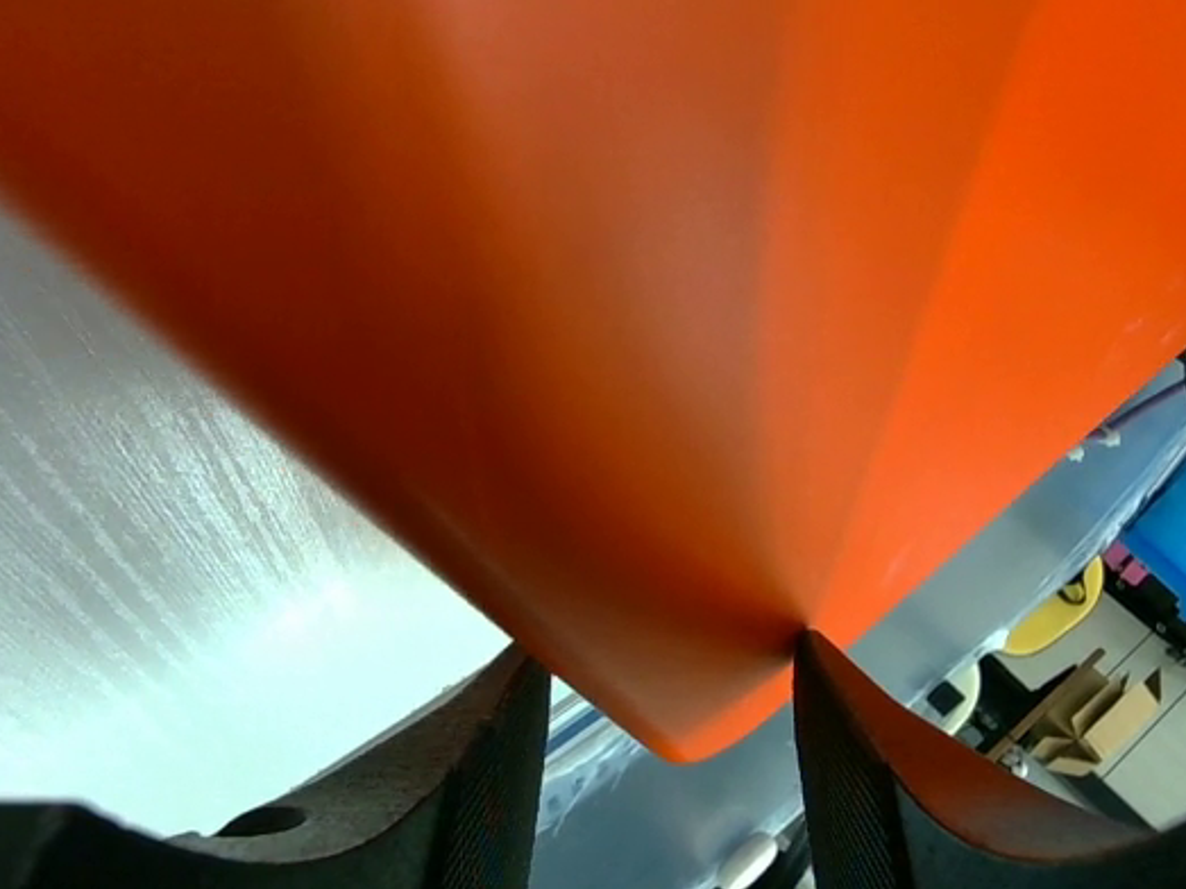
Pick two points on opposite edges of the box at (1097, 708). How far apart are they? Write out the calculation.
Real span: about 33.1 cm
Edge pixels: (1044, 762), (1126, 680)
Span in the image = sqrt((1126 - 1044)^2 + (762 - 680)^2) = 116 px
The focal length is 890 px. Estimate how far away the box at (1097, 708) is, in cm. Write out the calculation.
Distance from the camera = focal length * real span / span in the image = 890 * 33.1 / 116 = 254.0 cm
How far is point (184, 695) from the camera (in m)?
0.154
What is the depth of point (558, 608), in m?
0.109
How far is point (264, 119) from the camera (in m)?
0.061
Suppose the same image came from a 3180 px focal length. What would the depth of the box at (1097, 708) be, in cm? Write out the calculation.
Distance from the camera = focal length * real span / span in the image = 3180 * 33.1 / 116 = 907.4 cm
